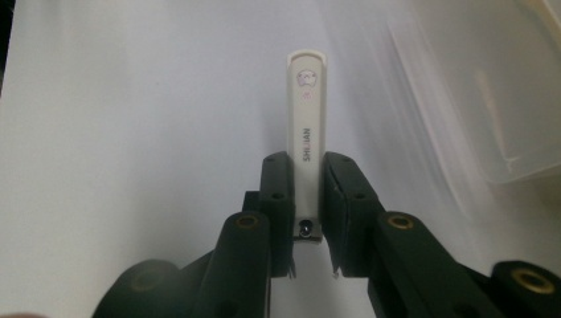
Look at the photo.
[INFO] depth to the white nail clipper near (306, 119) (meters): 0.09
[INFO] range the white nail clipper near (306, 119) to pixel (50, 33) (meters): 0.21
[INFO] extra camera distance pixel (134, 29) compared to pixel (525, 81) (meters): 0.03
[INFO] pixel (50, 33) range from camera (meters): 0.19
